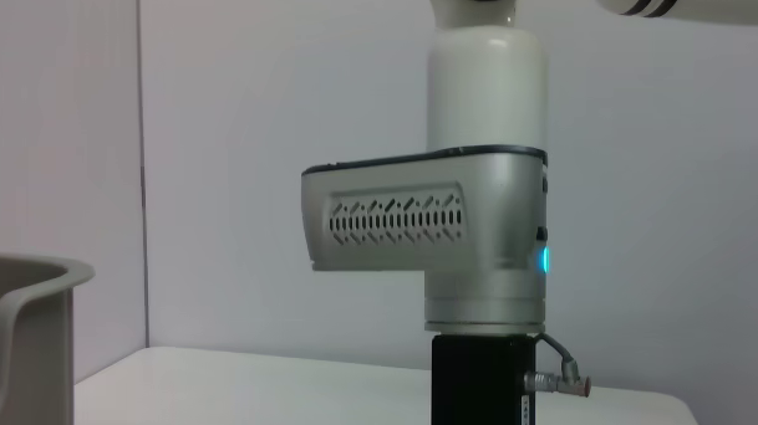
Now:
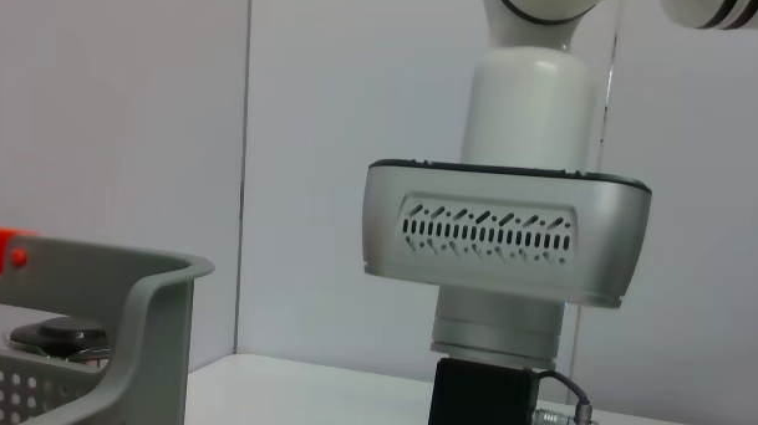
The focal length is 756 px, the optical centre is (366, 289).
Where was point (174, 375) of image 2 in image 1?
[57, 393]
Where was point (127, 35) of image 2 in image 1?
out of view
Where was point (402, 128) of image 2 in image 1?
[306, 105]
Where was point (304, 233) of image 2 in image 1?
[211, 217]
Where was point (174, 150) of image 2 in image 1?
[63, 139]
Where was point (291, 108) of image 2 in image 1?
[188, 88]
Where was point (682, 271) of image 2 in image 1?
[589, 236]
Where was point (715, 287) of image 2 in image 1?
[620, 250]
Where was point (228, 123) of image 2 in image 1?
[121, 106]
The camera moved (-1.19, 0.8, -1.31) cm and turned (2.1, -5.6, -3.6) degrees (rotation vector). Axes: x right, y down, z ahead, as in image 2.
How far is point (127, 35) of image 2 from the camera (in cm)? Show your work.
Match in image 1: out of view, so can't triangulate
Depth by eye ≈ 63.6 cm
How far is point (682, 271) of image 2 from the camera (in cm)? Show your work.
Match in image 1: (589, 236)
Lens distortion: small
With the camera's turn undone = (589, 236) rotated by (-2.1, 5.6, 3.6) degrees = (674, 279)
Disparity in x = 674 - 682 = -8 px, too small to triangulate
Depth by eye ≈ 76.5 cm
